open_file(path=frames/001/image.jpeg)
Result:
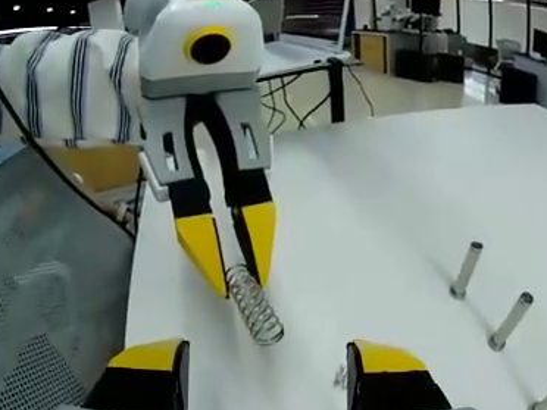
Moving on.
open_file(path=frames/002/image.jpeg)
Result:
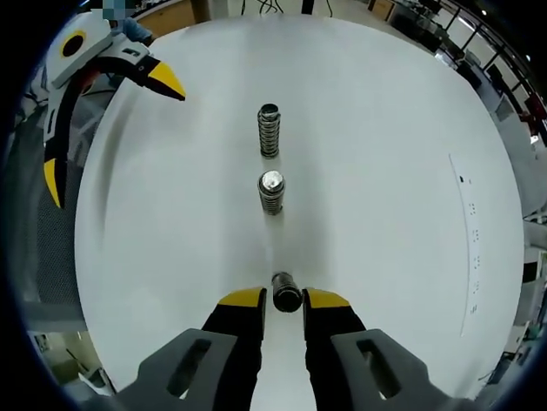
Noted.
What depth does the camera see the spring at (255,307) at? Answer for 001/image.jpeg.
14.7 cm.
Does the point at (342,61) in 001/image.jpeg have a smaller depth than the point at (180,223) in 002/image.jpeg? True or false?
False.
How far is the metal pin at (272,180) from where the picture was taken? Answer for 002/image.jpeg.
9.8 cm.
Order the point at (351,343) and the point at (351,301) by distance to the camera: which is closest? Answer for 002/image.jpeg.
The point at (351,343).
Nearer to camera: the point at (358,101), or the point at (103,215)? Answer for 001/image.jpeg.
The point at (103,215).
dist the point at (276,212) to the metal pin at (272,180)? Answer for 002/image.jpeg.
5.2 cm.
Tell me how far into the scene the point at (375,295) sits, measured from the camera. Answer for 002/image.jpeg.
13.5 cm.
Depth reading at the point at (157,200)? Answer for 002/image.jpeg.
15.5 cm.
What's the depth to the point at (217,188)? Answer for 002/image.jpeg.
15.8 cm.
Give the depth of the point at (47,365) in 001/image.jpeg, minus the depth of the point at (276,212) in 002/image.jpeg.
2.6 cm.
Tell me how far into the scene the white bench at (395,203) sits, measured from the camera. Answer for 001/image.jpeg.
36.4 cm.
